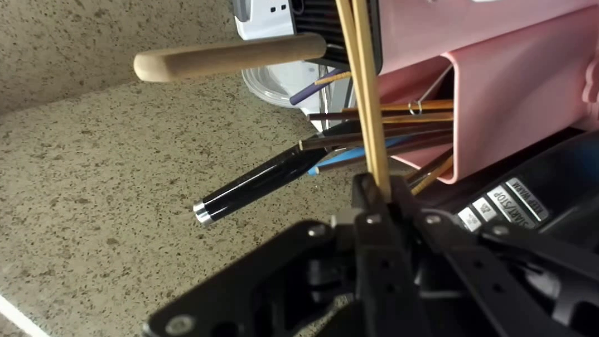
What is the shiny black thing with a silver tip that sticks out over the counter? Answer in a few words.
A utensil handle
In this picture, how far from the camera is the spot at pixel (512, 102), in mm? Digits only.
294
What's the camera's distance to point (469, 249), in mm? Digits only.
104
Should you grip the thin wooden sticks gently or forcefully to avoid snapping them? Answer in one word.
Gently
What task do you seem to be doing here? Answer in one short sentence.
I seem to be moving a pair of chopsticks into or out of a utensil holder.
